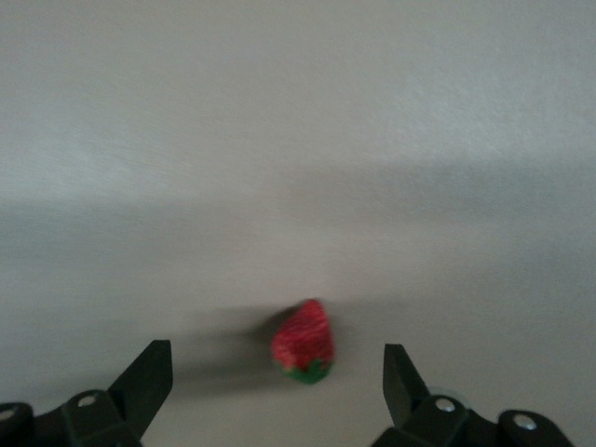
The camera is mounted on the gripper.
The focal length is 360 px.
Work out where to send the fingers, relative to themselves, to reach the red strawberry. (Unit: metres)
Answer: 0.011 metres to the right, then 0.005 metres up, then 0.003 metres forward
